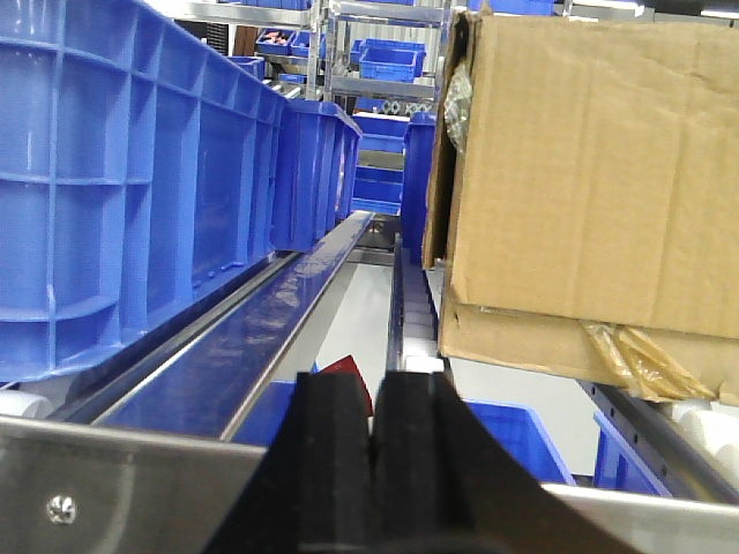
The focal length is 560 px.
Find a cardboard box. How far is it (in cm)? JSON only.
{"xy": [586, 207], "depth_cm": 30.7}
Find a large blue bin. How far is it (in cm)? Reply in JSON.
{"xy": [140, 137], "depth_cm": 27.4}
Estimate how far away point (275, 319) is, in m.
0.329
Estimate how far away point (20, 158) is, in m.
0.216
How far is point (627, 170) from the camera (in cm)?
30.2
